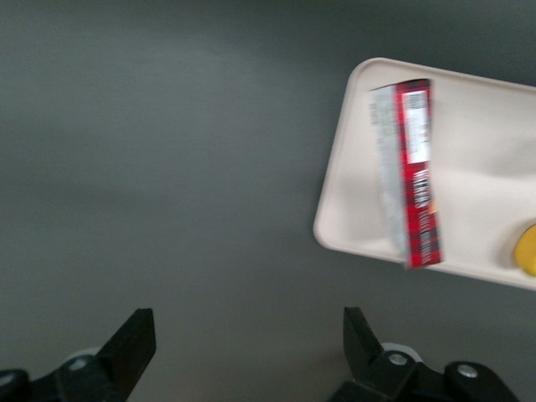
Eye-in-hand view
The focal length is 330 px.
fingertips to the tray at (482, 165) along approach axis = 28.9 centimeters
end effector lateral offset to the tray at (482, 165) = 30.4 centimeters to the right
